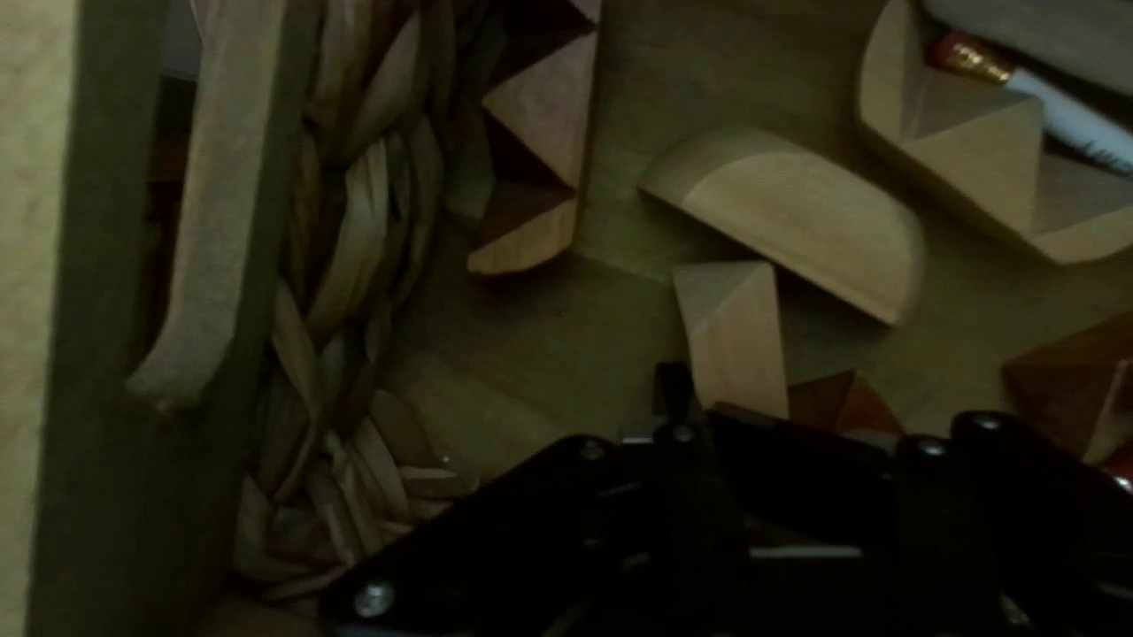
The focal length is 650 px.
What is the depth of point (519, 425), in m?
0.183
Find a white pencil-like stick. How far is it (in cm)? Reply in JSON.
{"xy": [1063, 115], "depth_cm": 13.9}
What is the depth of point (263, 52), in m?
0.088
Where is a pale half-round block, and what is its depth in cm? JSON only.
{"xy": [789, 222], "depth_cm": 13.9}
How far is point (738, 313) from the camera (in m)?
0.140
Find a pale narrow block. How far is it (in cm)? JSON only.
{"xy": [734, 345], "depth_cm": 14.1}
